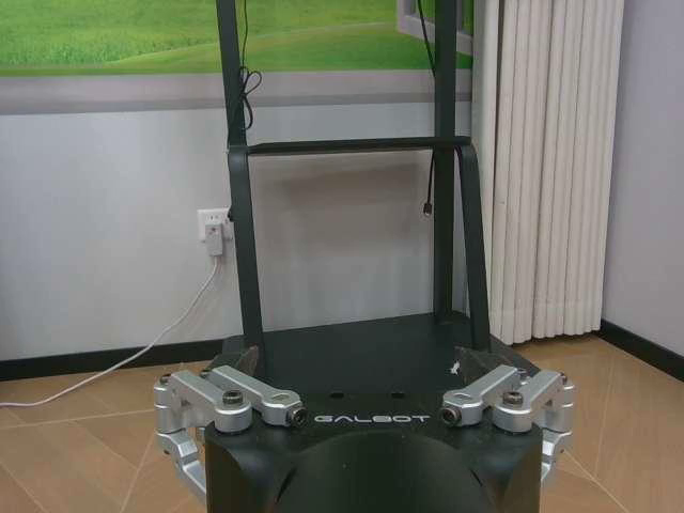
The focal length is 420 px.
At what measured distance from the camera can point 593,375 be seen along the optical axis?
105.4cm

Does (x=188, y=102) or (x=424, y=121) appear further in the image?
(x=424, y=121)

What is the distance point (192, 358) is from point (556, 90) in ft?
4.01

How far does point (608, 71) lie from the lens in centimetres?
106.7

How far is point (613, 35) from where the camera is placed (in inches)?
41.32

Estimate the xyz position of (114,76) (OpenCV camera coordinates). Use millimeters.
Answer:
(-547, -452, 1023)

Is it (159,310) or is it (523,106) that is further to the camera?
(159,310)

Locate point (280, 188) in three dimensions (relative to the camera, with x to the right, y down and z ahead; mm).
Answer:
(-155, -194, 1151)

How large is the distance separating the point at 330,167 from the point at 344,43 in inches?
12.67

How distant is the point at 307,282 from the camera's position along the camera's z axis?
1.22 meters

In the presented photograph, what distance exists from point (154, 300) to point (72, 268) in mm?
225

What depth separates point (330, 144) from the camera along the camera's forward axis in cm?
84.1

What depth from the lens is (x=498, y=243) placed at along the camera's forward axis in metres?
1.13

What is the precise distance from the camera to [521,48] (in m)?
1.02

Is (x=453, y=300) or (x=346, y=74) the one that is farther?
(x=453, y=300)

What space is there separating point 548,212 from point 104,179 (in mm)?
1180

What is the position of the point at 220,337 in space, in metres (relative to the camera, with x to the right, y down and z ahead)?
(-0.338, 0.227, 1.217)

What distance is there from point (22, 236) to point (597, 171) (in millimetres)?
1530

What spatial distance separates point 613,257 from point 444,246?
1.642 ft

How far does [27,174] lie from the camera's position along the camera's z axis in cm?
104.1

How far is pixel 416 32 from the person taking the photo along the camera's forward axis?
3.660 feet
